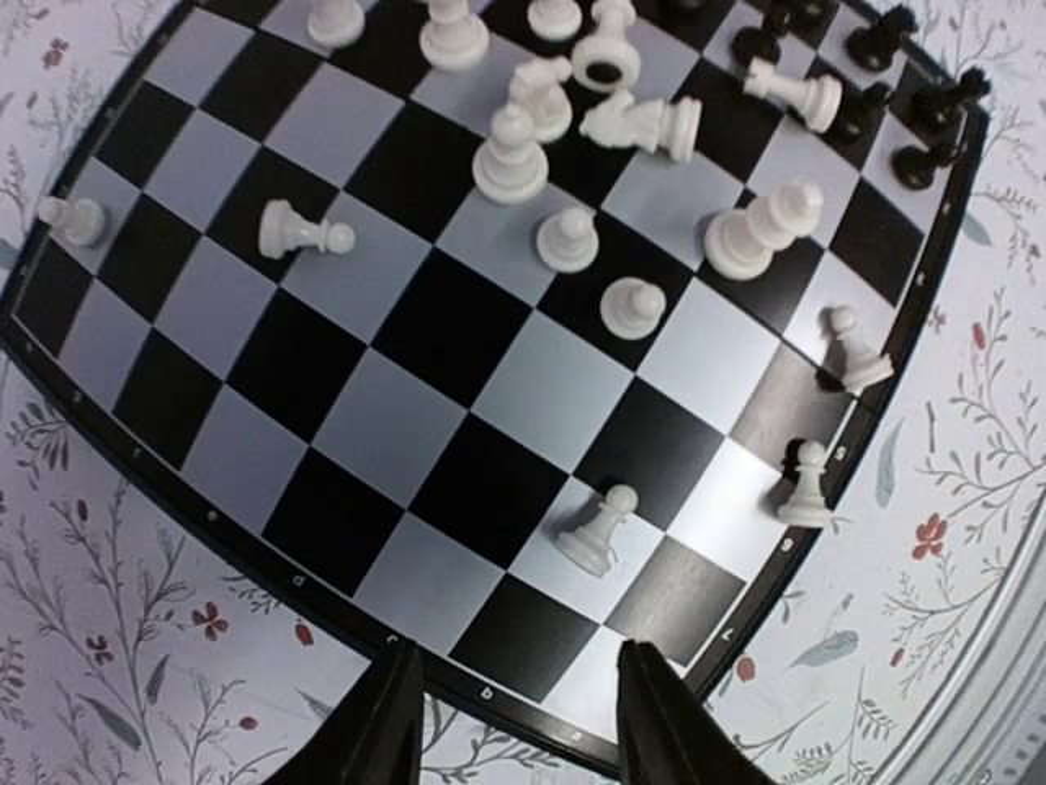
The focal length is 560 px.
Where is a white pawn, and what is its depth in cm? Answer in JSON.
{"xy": [592, 529], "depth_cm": 14.4}
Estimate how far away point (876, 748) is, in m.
0.16
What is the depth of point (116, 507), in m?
0.16
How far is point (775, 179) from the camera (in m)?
0.14
